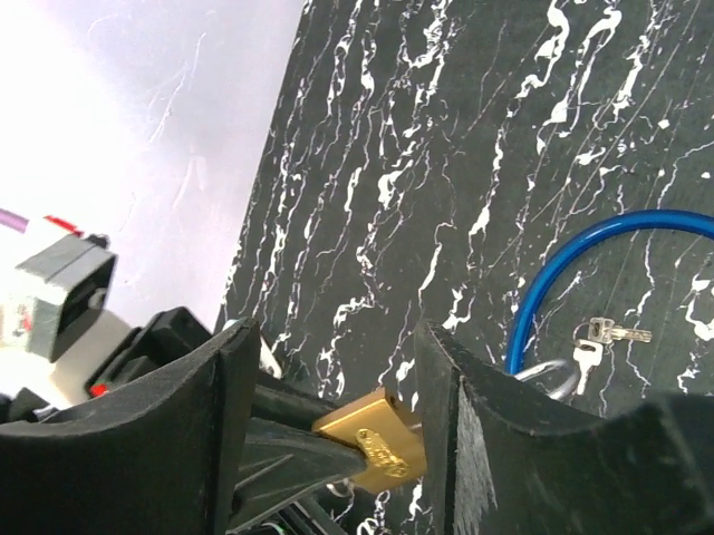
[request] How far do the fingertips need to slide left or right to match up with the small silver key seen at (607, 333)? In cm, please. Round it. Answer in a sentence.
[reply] The left/right gap between the gripper fingers and the small silver key seen at (607, 333) measures 19 centimetres right.
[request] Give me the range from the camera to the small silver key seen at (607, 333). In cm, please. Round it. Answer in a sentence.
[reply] The camera's distance to the small silver key seen at (607, 333) comes out to 35 centimetres.
